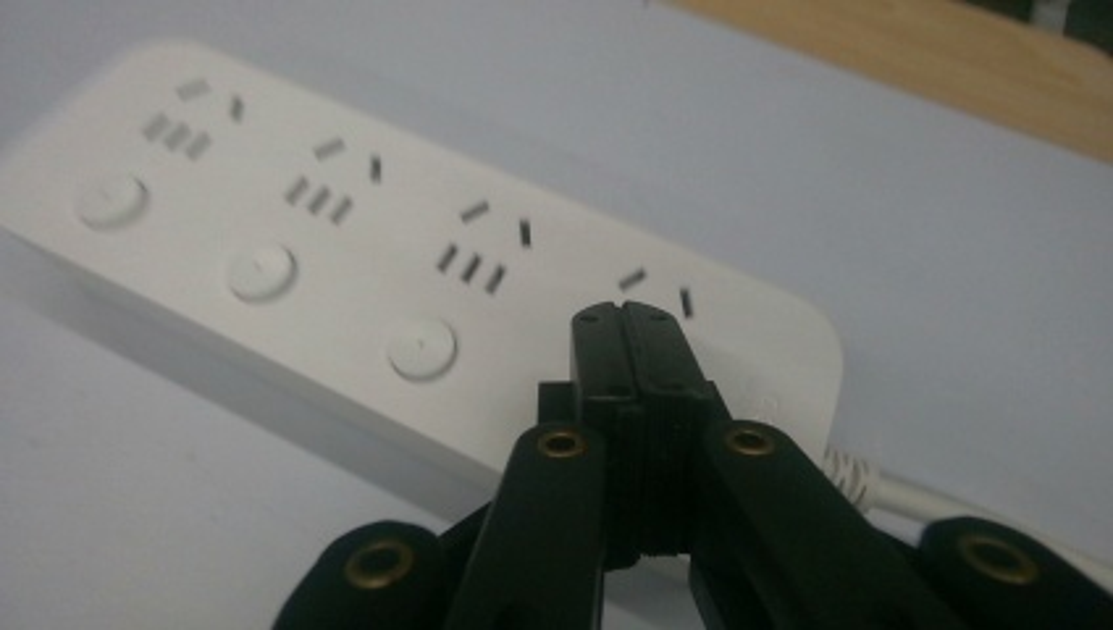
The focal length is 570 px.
Depth estimate for the power strip located at 358,258, please.
=> 5.1 in
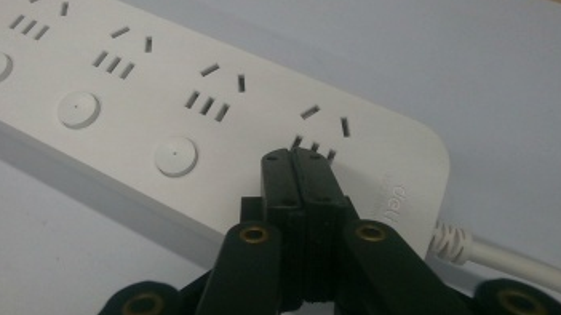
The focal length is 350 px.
Depth estimate for the round button located at 176,155, please.
=> 4.7 in
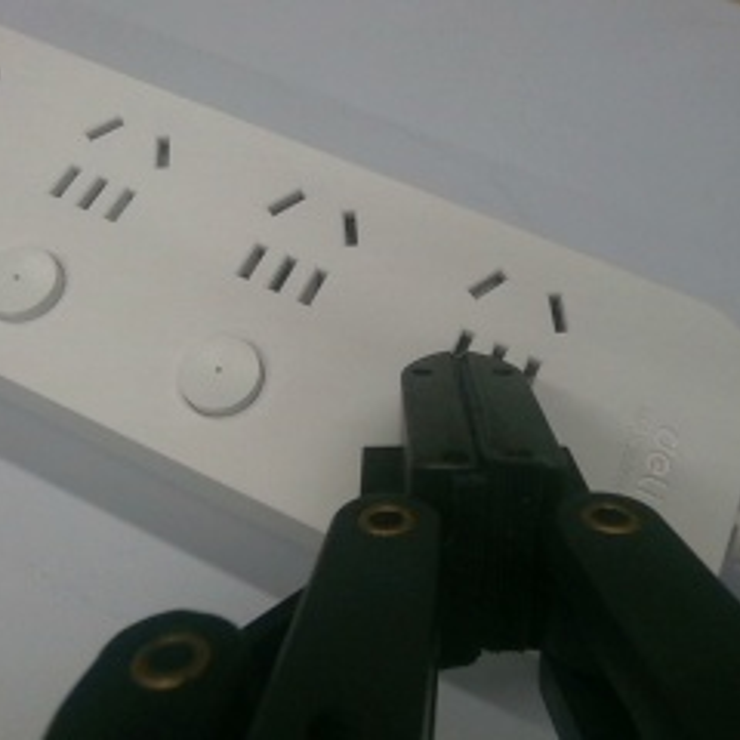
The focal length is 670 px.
Depth estimate for the power strip located at 168,272, please.
=> 4.8 in
